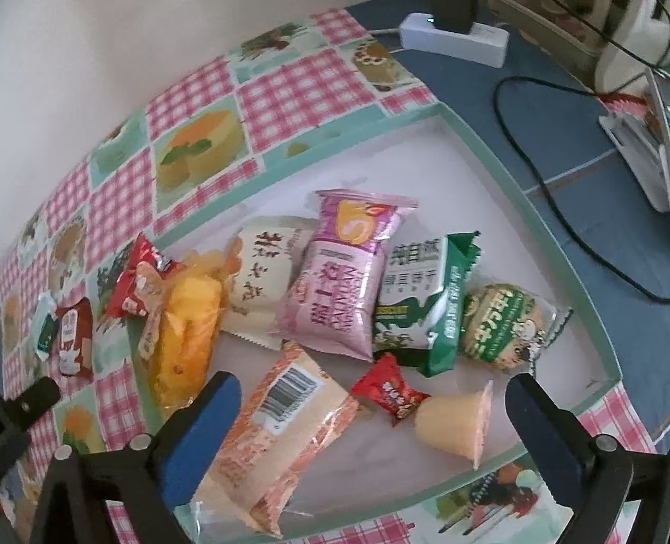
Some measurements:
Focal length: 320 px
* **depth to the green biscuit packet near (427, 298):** 15.4 cm.
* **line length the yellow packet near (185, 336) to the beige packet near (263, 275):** 6.4 cm.
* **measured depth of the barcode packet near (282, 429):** 14.0 cm.
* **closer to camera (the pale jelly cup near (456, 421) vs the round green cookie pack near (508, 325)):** The pale jelly cup.
